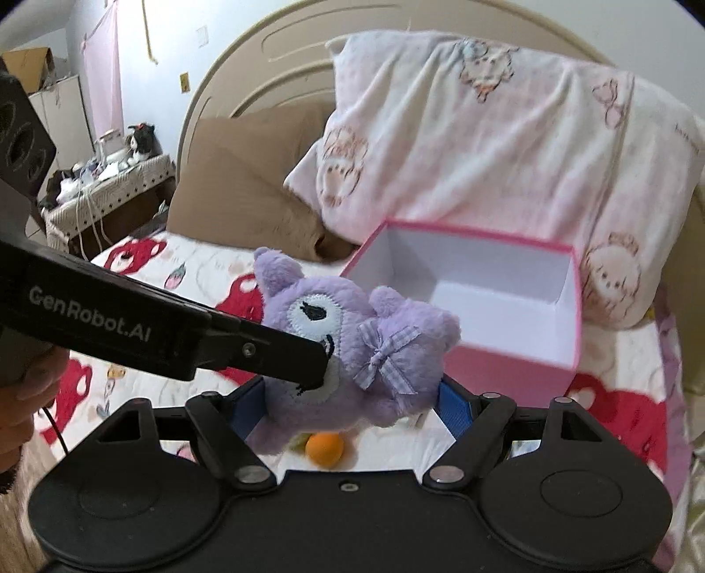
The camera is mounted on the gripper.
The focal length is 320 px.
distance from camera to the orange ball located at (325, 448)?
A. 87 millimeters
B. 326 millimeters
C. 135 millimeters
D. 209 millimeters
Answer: B
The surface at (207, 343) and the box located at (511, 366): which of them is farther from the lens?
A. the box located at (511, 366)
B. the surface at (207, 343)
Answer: A
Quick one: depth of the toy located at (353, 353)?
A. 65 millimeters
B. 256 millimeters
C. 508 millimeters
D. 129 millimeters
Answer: D
